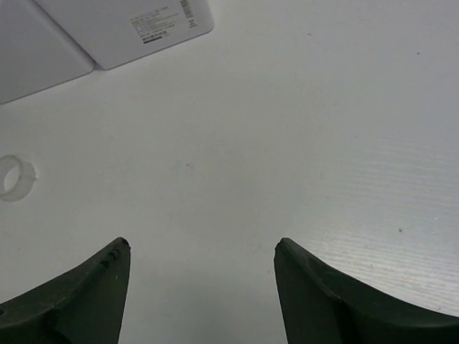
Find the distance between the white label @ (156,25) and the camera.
376 millimeters

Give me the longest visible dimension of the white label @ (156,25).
62 millimeters

